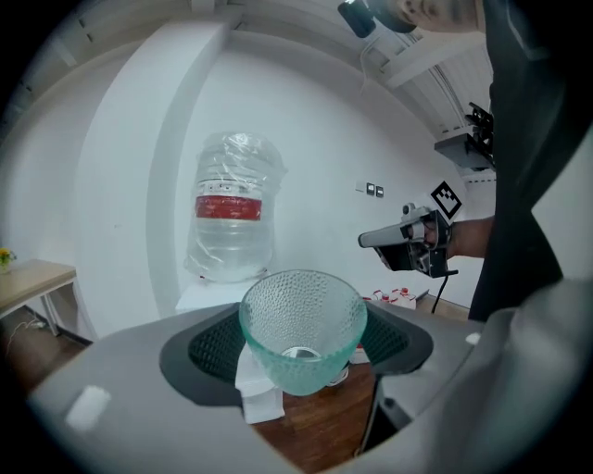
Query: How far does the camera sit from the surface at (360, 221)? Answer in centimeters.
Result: 106.6 centimetres
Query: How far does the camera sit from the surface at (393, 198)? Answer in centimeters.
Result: 122.4 centimetres
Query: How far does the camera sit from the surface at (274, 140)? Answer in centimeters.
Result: 77.2 centimetres
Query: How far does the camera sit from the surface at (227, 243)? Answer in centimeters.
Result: 33.0 centimetres
